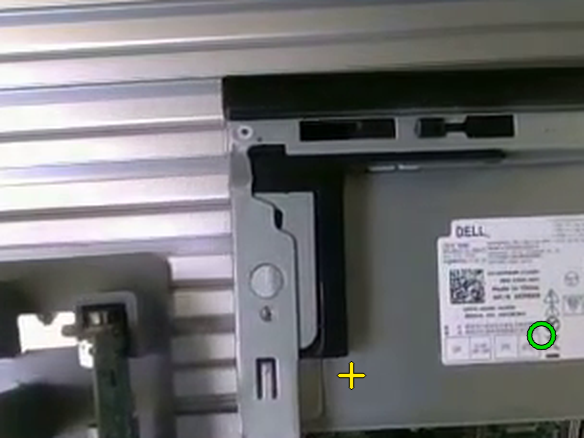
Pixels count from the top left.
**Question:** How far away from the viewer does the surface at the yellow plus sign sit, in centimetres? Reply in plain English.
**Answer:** Seen from the camera, the surface at the yellow plus sign lies at a depth of 22.0 cm.

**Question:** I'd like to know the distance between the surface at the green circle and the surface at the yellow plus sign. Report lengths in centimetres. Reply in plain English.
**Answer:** A straight line from the surface at the green circle to the surface at the yellow plus sign would be 5.8 cm long.

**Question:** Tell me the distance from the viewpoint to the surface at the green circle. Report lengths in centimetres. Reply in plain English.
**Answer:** From where the picture was taken, the surface at the green circle is about 22.5 cm away.

